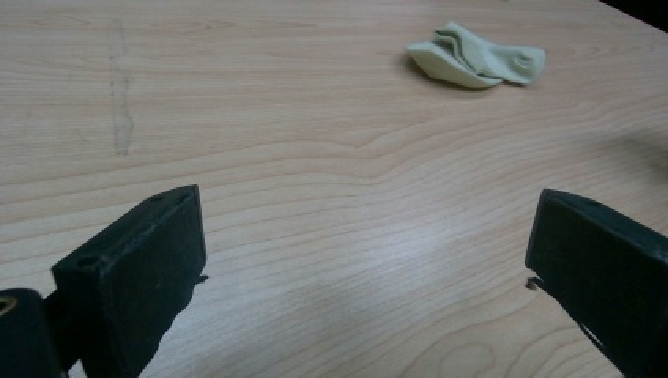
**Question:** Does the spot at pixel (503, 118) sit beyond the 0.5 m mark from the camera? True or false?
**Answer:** False

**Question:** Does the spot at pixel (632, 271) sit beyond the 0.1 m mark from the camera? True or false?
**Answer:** False

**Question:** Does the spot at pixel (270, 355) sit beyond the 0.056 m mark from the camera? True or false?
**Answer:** True

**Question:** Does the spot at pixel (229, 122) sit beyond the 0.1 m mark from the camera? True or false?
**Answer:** True

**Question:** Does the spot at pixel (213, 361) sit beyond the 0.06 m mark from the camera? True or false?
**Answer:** True

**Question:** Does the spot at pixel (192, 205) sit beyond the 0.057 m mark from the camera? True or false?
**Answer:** True

